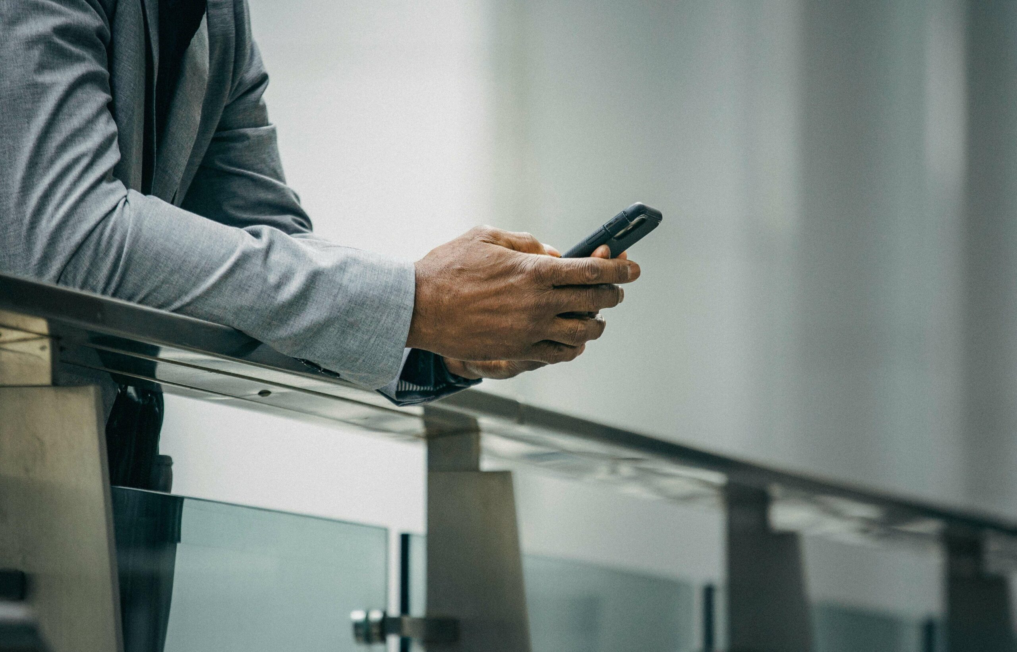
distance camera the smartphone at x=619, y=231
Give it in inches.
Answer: Approximately 44.6in.
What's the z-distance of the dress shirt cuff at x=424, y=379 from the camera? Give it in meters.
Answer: The camera is 1.236m from the dress shirt cuff at x=424, y=379.
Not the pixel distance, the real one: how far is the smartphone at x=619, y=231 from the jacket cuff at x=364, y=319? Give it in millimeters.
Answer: About 225mm apart.
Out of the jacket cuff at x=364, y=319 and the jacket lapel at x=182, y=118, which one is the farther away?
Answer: The jacket lapel lies farther out.
